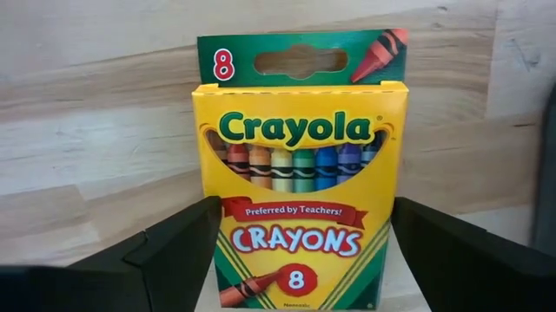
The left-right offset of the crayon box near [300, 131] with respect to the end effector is 0.3 centimeters to the left.
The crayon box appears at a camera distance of 9.5 centimeters.
